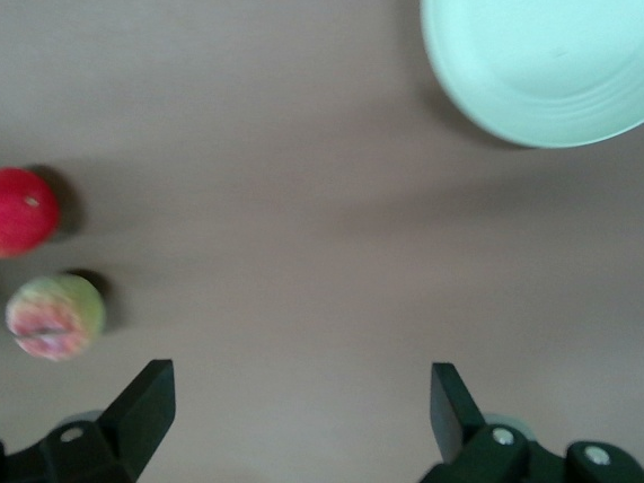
Q: What planar nudge makes the fingers point straight at the green plate at (558, 43)?
A: 188 mm to the right and 172 mm up.
Q: How far forward, along the gripper's axis, is the green plate at (558, 43) from the tips of the jaws?
A: 196 mm.
Q: In this image, is the peach at (55, 316) less than 800 mm from the tips of the fingers?
A: Yes.
Q: How far must the end effector travel sideways and vertically to aim directly at the red fruit at (11, 212)?
A: 250 mm to the left and 39 mm up.
Q: Along the approach vector, what's the offset from the TCP to the red fruit at (11, 212)?
A: 194 mm.
